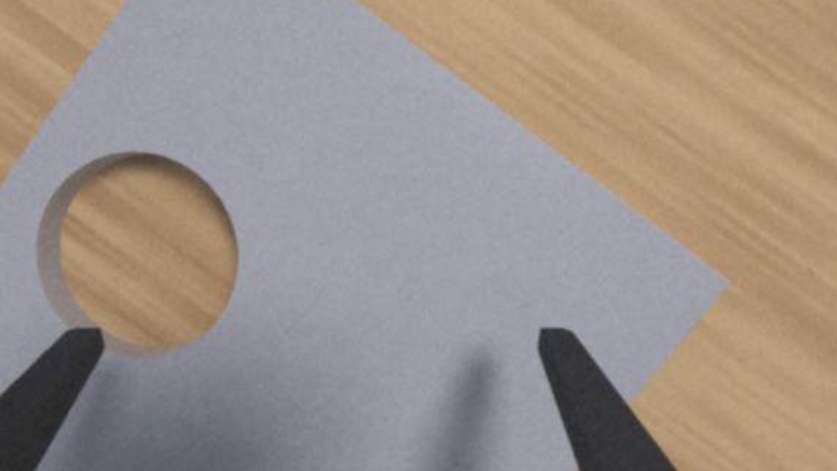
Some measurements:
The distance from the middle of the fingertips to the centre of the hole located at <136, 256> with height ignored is 0.05m.
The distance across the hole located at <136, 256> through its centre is 0.05m.
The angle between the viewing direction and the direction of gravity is 5°.
